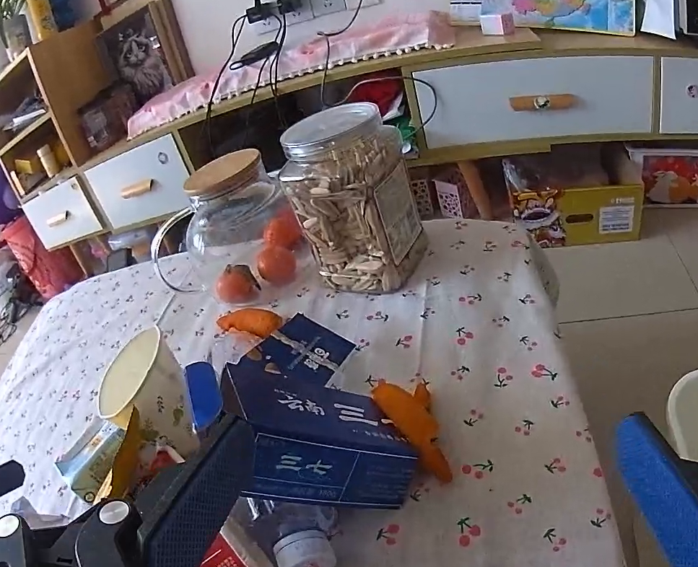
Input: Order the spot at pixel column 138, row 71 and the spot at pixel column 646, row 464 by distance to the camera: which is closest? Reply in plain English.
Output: It's the spot at pixel column 646, row 464.
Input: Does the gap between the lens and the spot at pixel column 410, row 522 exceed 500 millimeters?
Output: No
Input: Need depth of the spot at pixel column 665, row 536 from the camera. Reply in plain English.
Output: I'd say 63 millimeters.
